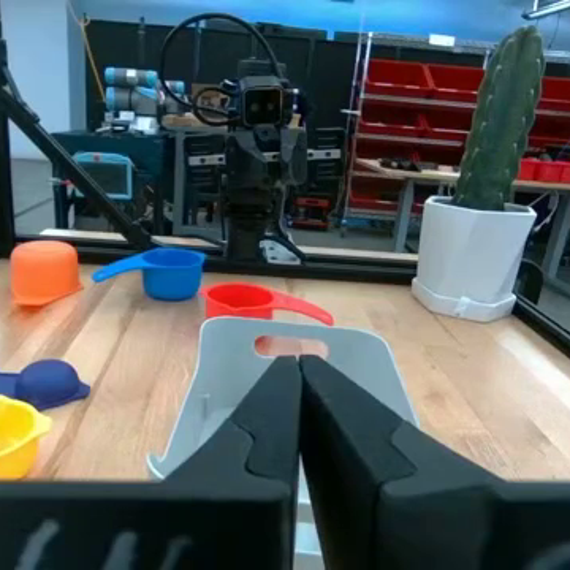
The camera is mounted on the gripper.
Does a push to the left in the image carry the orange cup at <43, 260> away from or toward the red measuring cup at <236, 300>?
away from
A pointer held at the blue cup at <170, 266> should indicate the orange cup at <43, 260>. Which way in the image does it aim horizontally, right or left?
left
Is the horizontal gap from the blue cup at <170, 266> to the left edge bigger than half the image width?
no
